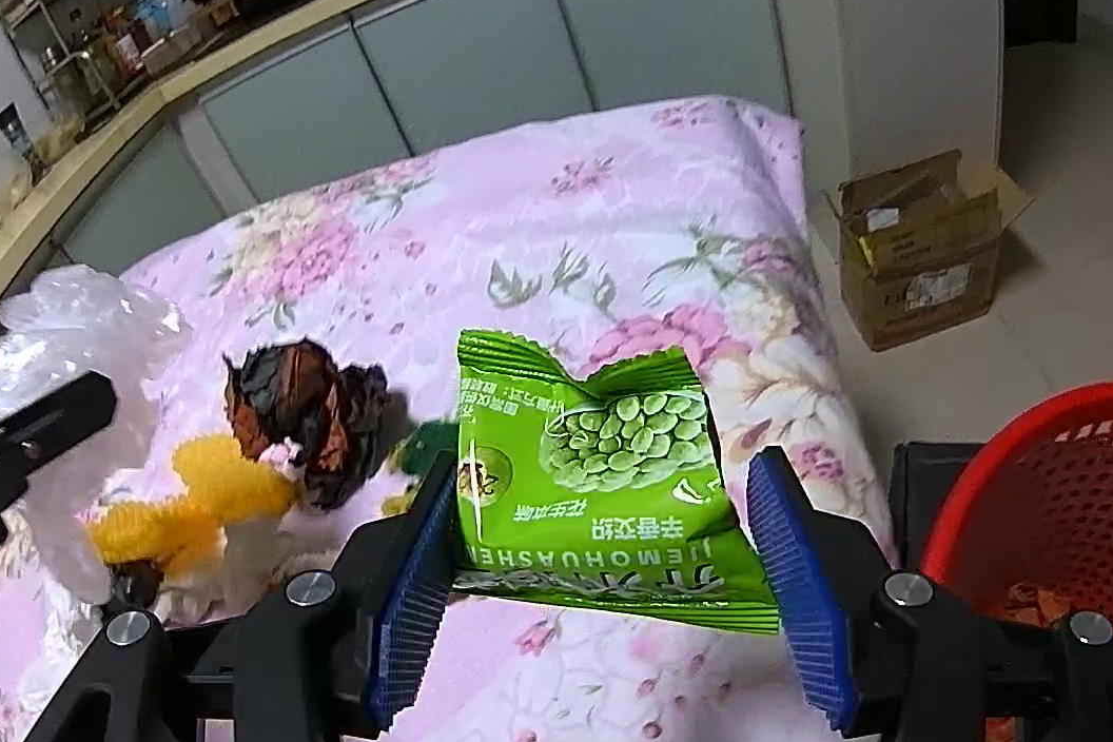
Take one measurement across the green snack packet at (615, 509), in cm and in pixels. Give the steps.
True span ≈ 4.2 cm
Opposite edges: (606, 608), (629, 358)
Apparent span = sqrt((629 - 606)^2 + (608 - 358)^2) = 251 px
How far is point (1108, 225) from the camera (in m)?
1.112
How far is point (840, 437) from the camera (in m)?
0.246
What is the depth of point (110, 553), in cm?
21.8
